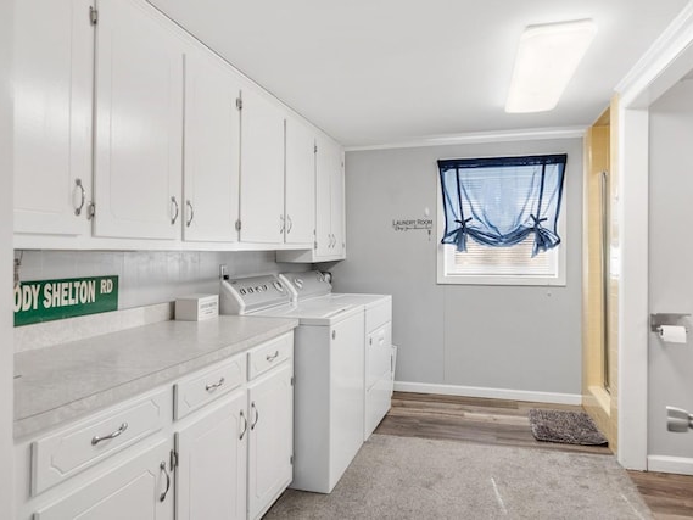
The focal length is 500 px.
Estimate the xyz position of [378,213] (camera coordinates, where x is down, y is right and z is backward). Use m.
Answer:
(-0.43, 0.30, -4.68)

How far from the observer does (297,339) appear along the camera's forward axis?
276 cm

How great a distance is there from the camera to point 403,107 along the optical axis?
3.46 m

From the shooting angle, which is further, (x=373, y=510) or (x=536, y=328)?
(x=536, y=328)

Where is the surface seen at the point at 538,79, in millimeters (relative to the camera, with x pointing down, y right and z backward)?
(-996, 1063, -2760)

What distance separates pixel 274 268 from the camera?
13.1 feet

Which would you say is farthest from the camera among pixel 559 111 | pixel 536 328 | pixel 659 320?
pixel 536 328

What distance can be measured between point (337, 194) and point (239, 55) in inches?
82.6

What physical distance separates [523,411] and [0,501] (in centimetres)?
383

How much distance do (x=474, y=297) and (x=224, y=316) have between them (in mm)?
2414

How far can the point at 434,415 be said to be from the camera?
3.99 metres

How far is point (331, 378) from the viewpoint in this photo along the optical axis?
273 cm

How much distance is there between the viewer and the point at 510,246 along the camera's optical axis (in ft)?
14.3

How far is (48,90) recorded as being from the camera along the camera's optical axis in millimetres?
1537

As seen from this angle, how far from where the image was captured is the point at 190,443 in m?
1.78

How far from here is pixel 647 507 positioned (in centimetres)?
258

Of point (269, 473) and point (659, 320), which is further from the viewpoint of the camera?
point (659, 320)

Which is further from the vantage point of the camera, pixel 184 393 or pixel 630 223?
pixel 630 223

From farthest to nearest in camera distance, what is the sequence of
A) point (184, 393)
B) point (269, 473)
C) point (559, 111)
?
point (559, 111) → point (269, 473) → point (184, 393)

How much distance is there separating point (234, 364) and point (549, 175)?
10.7 feet

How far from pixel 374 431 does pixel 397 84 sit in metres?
2.39

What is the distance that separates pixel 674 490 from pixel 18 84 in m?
3.51

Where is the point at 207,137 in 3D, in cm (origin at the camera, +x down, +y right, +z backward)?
(-60, -68, -243)
